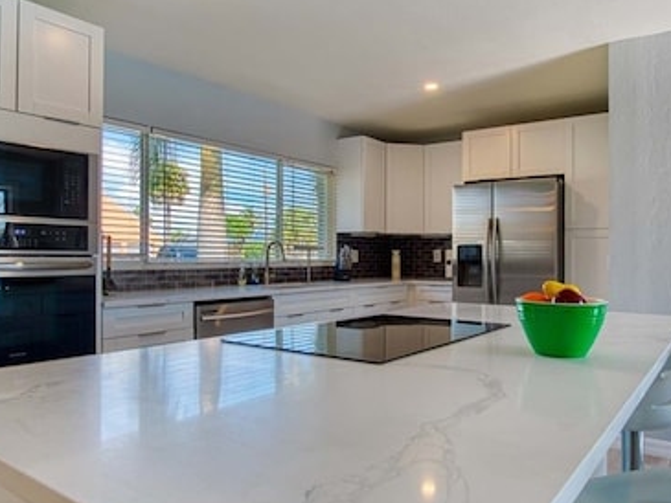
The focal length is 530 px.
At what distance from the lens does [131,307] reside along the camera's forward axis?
9.06 ft

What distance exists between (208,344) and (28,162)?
1.39 m

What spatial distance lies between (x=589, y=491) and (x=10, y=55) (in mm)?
2544

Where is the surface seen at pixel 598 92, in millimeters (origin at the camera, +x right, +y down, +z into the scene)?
(1925, -1159, 3758)

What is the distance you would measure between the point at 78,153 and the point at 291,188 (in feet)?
7.21

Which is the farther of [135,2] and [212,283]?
[212,283]

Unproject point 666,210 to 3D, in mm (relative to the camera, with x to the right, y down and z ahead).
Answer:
(1816, -226, 2768)

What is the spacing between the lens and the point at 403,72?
3.48 m

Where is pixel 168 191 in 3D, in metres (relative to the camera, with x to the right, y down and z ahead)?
(-1.09, -0.39, 3.68)

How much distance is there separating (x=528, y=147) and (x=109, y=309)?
3.08m

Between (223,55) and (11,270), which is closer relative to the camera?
(11,270)

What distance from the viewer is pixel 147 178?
3569 mm

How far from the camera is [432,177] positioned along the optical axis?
4.95 meters

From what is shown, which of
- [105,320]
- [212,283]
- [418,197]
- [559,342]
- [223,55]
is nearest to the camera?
[559,342]

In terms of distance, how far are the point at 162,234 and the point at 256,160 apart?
38.7 inches

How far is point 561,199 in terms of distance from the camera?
3.65 m

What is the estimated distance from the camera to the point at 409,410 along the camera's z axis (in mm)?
812

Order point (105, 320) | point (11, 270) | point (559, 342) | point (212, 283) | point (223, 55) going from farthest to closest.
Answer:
point (212, 283)
point (223, 55)
point (105, 320)
point (11, 270)
point (559, 342)

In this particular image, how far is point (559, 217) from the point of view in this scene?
11.9 feet

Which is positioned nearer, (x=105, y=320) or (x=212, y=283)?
(x=105, y=320)

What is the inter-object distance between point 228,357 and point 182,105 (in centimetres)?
287

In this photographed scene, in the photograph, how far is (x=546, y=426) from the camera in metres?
0.72

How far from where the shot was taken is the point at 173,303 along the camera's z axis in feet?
9.74
